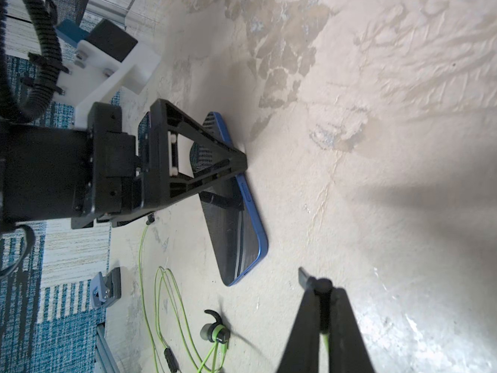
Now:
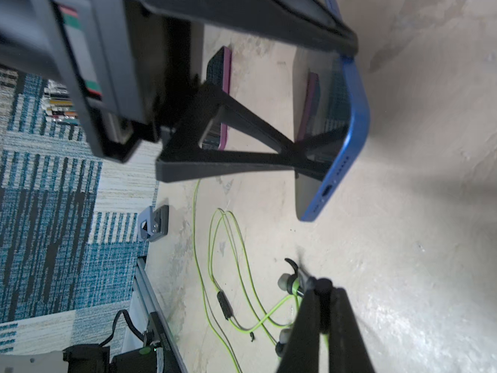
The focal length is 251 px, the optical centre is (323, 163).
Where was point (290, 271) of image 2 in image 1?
[212, 320]
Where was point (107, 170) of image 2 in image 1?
[51, 242]
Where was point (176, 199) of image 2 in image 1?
[126, 260]
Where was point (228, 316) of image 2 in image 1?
[174, 371]
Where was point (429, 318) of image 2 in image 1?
hidden
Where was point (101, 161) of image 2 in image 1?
[43, 235]
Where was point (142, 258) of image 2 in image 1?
[101, 324]
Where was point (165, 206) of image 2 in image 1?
[116, 268]
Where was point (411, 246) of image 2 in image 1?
[286, 286]
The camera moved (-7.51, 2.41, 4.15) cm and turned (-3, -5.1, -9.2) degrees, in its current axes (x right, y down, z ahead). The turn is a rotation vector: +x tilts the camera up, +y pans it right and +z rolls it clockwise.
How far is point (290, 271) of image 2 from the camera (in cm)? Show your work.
In image 1: (212, 320)
Lens distortion: small, but non-square pixels can throw off triangulation
Depth ≈ 22.1 cm
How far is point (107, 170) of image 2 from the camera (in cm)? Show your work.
In image 1: (51, 242)
Lens distortion: small, but non-square pixels can throw off triangulation
Depth ≈ 58.8 cm
